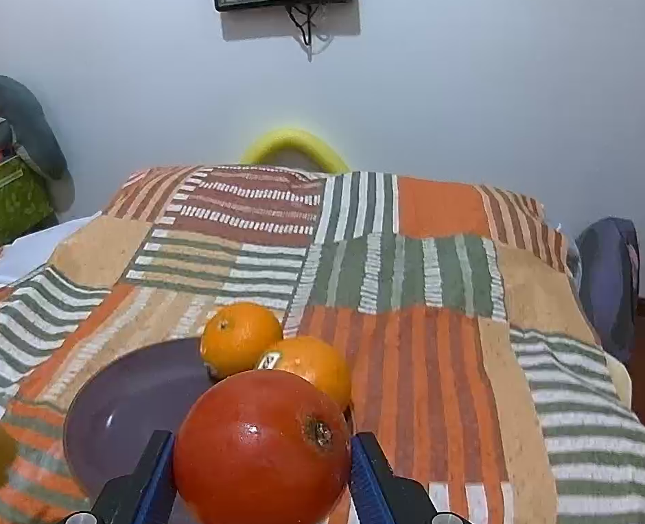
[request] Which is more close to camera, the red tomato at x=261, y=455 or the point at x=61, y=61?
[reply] The red tomato at x=261, y=455
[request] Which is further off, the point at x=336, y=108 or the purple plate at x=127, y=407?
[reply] The point at x=336, y=108
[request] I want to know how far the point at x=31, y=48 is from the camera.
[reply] 120.1 centimeters
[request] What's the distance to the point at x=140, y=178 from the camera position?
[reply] 67.6 centimeters
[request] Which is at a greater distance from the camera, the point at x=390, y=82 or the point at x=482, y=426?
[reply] The point at x=390, y=82
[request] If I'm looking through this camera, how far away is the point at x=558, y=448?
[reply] 24.6 centimeters
